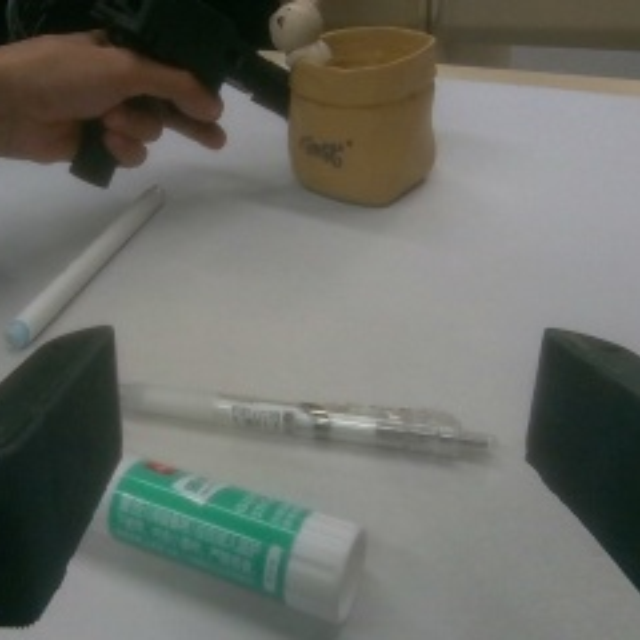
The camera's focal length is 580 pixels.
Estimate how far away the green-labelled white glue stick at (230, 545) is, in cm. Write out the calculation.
Real span ≈ 2.3 cm
Edge pixels: (217, 577), (252, 493)
Span in the image = √((252 - 217)² + (577 - 493)²) = 91 px
Depth = focal length × real span / span in the image = 580 × 2.3 / 91 = 14.7 cm
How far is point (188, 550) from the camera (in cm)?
15.8
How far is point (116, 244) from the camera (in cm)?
32.5
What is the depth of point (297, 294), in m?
0.274
